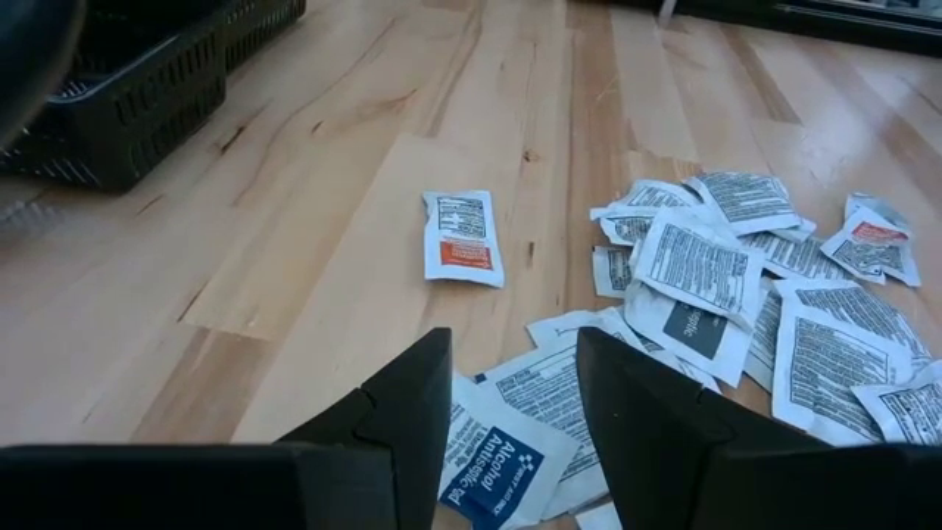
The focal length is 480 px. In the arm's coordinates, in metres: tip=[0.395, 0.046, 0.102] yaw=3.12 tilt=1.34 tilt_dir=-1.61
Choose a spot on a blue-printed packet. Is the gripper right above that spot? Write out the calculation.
Blue-printed packet: at (493, 451)
Where the gripper would land: (501, 475)
Error right in the picture ≈ -0.002 m
Error up in the picture ≈ 0.007 m
Picture right, in the arm's axes = (cos(yaw), sin(yaw)) = (cos(3.12), sin(3.12)) = (-1.000, 0.022)
Picture up, in the arm's axes = (-sin(yaw), cos(yaw)) = (-0.022, -1.000)
Move = error right · picture right + error up · picture up = -0.002 · (-1.000, 0.022) + 0.007 · (-0.022, -1.000) = (0.002, -0.007) m
New position = tip + move = (0.395, 0.046) + (0.002, -0.007) = (0.397, 0.039) m
Distance to move = √(0.002² + (-0.007)²) = 0.007 m
Lined up (within 0.02 m)? 0.007 < 0.02, so yes
